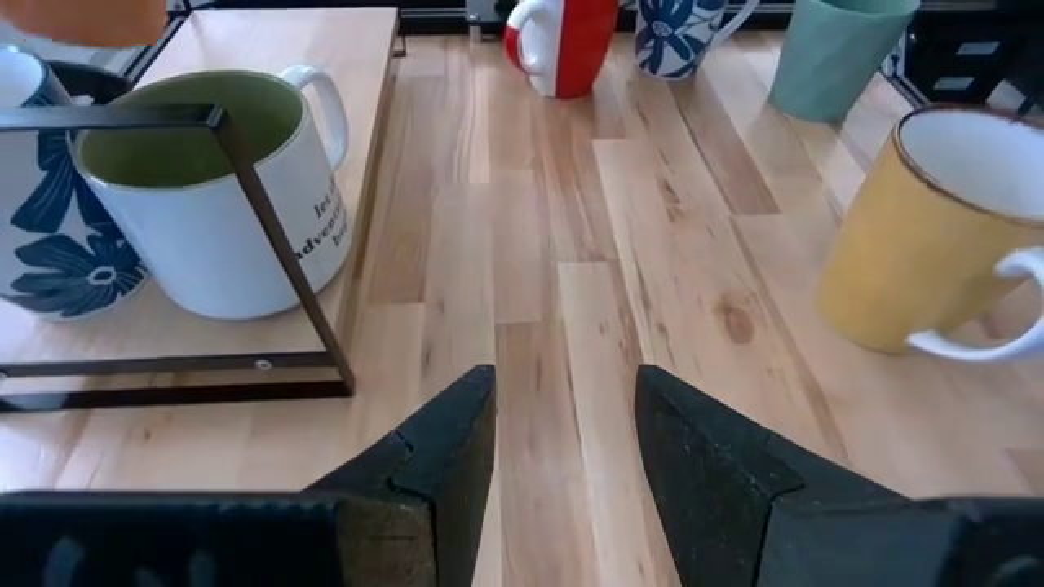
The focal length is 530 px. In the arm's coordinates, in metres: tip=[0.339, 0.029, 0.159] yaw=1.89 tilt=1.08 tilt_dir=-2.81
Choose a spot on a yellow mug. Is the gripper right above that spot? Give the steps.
Yellow mug: at (940, 237)
Spot straight below the gripper: below the image
Offset right in the image ~ 0.184 m
Offset up in the image ~ 0.130 m
Image right, in the arm's axes = (cos(yaw), sin(yaw)) = (cos(1.89), sin(1.89)) = (-0.314, 0.949)
Image up, in the arm's axes = (-sin(yaw), cos(yaw)) = (-0.949, -0.314)
Move = offset right * image right + offset up * image up = 0.184 * (-0.314, 0.949) + 0.130 * (-0.949, -0.314) = (-0.181, 0.134) m
Target = tip + move = (0.339, 0.029) + (-0.181, 0.134) = (0.158, 0.163) m
Distance to move = sqrt((-0.181)**2 + 0.134**2) = 0.225 m
Lined up (within 0.02 m)? 0.225 >= 0.02, so no
